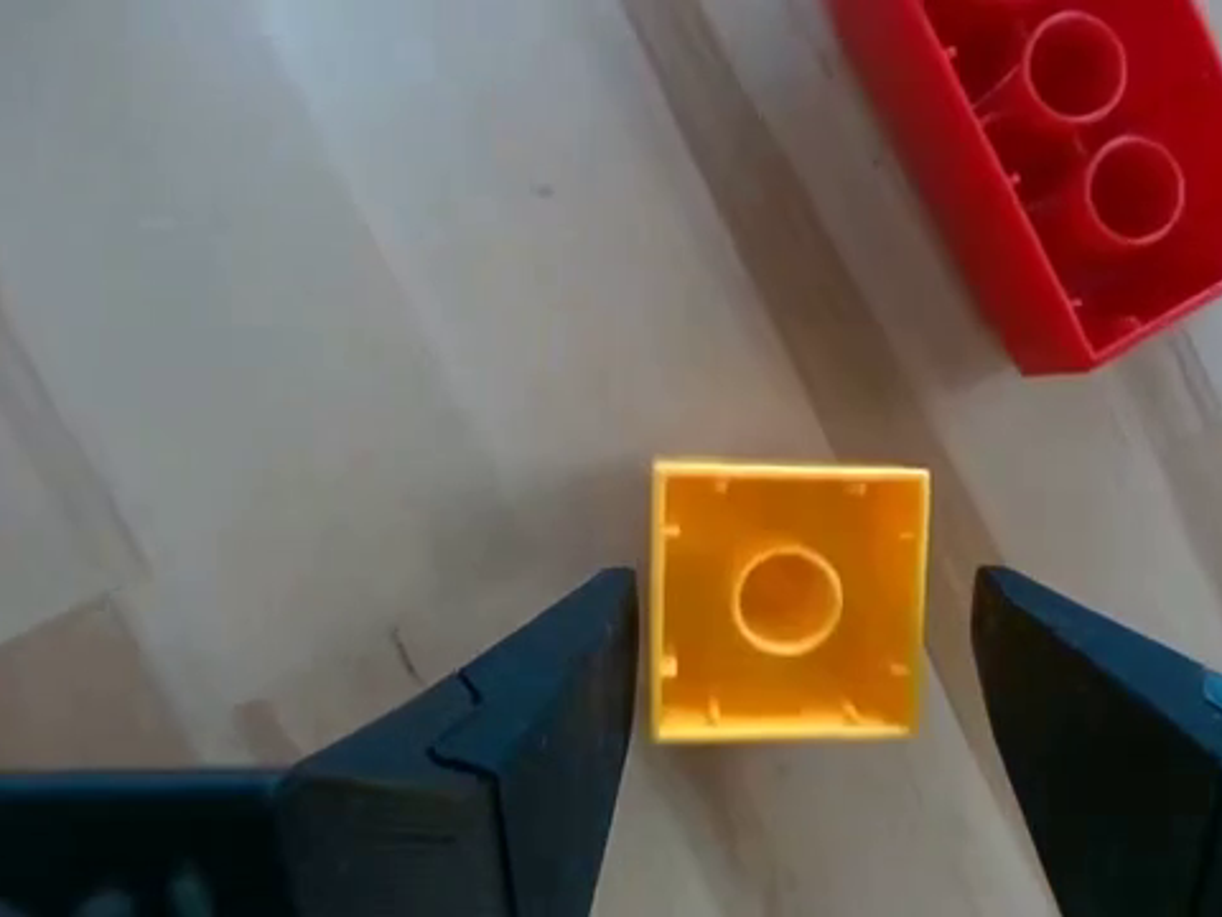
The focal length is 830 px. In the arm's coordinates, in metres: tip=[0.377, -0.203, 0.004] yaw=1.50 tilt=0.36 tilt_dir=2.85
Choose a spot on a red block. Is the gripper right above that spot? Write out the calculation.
Red block: at (1057, 103)
Going straight down, the gripper lands at: (816, 602)
Gap right in the image ≈ 0.027 m
Gap up in the image ≈ 0.062 m
Image right, in the arm's axes = (cos(yaw), sin(yaw)) = (cos(1.50), sin(1.50)) = (0.071, 0.997)
Image up, in the arm's axes = (-sin(yaw), cos(yaw)) = (-0.997, 0.071)
Move = gap right · image right + gap up · image up = 0.027 · (0.071, 0.997) + 0.062 · (-0.997, 0.071) = (-0.060, 0.031) m
Goal = tip + move = (0.377, -0.203) + (-0.060, 0.031) = (0.317, -0.172) m
Distance to move = √((-0.060)² + 0.031²) = 0.068 m
Lined up (within 0.02 m)? 0.068 ≥ 0.02, so no
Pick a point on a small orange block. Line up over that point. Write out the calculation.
Small orange block: at (785, 648)
Going straight down, the gripper lands at: (816, 602)
Gap right in the image ≈ -0.006 m
Gap up in the image ≈ -0.003 m
Image right, in the arm's axes = (cos(yaw), sin(yaw)) = (cos(1.50), sin(1.50)) = (0.071, 0.997)
Image up, in the arm's axes = (-sin(yaw), cos(yaw)) = (-0.997, 0.071)
Move = gap right · image right + gap up · image up = -0.006 · (0.071, 0.997) + (-0.003) · (-0.997, 0.071) = (0.003, -0.006) m
Goal = tip + move = (0.377, -0.203) + (0.003, -0.006) = (0.380, -0.209) m
Distance to move = √(0.003² + (-0.006)²) = 0.007 m
Lined up to begin with (within 0.02 m)? 0.007 < 0.02, so yes
